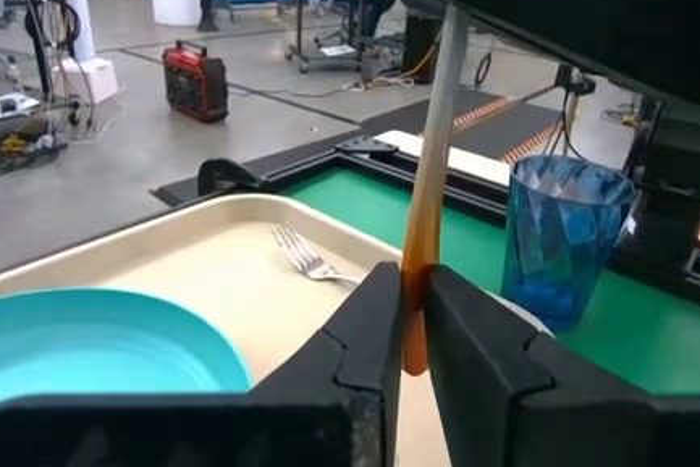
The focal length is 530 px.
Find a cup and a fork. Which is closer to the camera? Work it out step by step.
Cup: at (547, 207), depth ≈ 36.9 cm
Fork: at (314, 267), depth ≈ 45.5 cm
Compare the depths: 36.9 < 45.5
Closer to the camera: cup
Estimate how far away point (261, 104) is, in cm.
387.8
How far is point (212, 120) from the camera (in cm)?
347.7
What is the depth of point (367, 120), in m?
3.652
